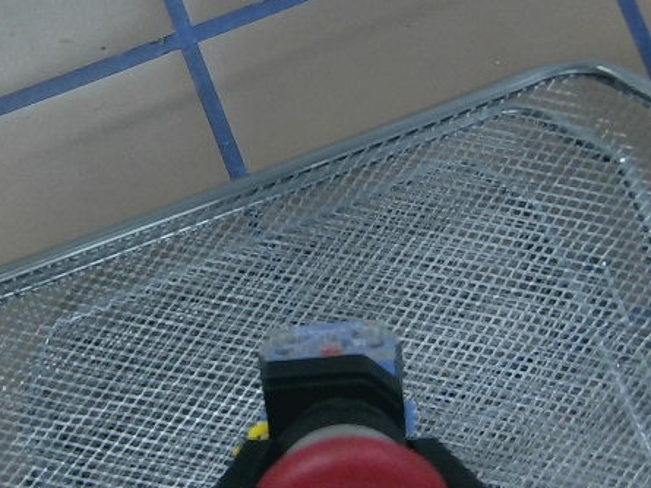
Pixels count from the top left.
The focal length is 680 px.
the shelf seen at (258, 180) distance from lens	10.0 inches
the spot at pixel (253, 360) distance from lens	14.0 inches
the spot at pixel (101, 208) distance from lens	14.6 inches
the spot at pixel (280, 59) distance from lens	14.9 inches
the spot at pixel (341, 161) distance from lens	10.4 inches
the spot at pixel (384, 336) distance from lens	7.2 inches
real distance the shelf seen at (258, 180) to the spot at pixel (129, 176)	5.7 inches
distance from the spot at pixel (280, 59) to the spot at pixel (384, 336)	9.3 inches
